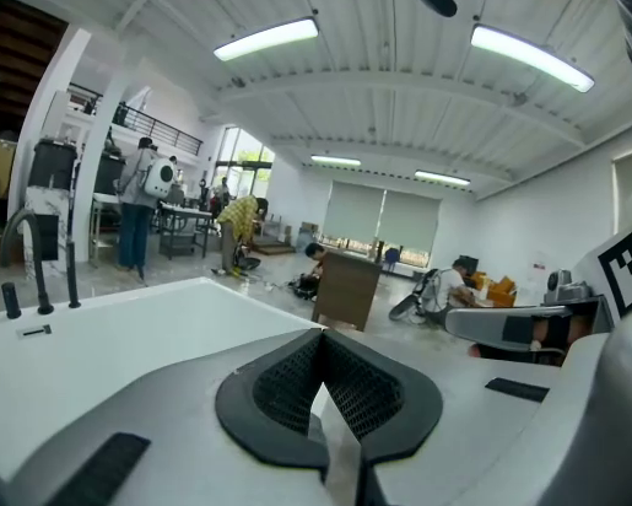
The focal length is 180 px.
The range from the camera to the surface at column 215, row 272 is 2.36 m.
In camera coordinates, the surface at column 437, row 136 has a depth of 2.50 m.
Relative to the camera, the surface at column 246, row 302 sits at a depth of 0.76 m.
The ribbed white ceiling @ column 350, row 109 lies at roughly 2.49 m from the camera.
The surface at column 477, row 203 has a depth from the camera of 4.16 m.
